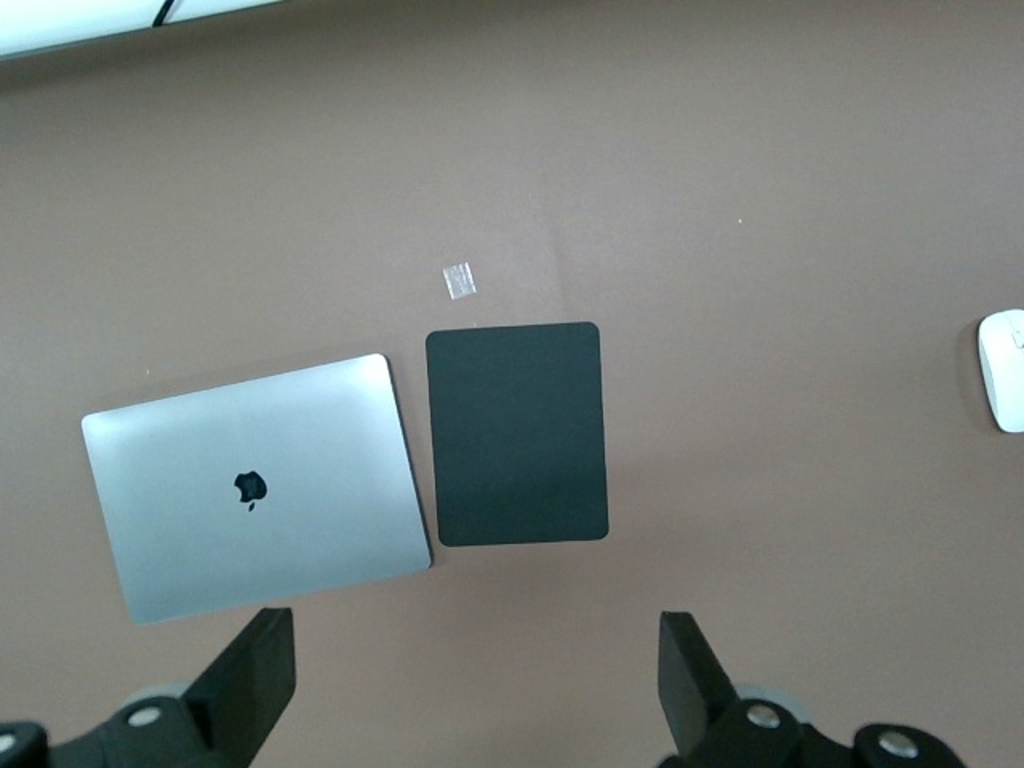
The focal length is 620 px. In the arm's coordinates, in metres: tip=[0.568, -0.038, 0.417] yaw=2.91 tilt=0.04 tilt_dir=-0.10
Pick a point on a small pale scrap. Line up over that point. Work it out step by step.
Small pale scrap: at (461, 280)
Going straight down, the gripper lands at: (526, 414)
Error right in the image: about -0.058 m
Error up in the image: about 0.126 m
Image right, in the arm's axes = (cos(yaw), sin(yaw)) = (cos(2.91), sin(2.91)) = (-0.973, 0.230)
Image up, in the arm's axes = (-sin(yaw), cos(yaw)) = (-0.230, -0.973)
Move = error right * image right + error up * image up = -0.058 * (-0.973, 0.230) + 0.126 * (-0.230, -0.973) = (0.027, -0.136) m
New position = tip + move = (0.568, -0.038) + (0.027, -0.136) = (0.595, -0.174) m
Distance to move = sqrt(0.027^2 + (-0.136)^2) = 0.139 m
Already lined up (within 0.02 m)? 0.139 >= 0.02, so no
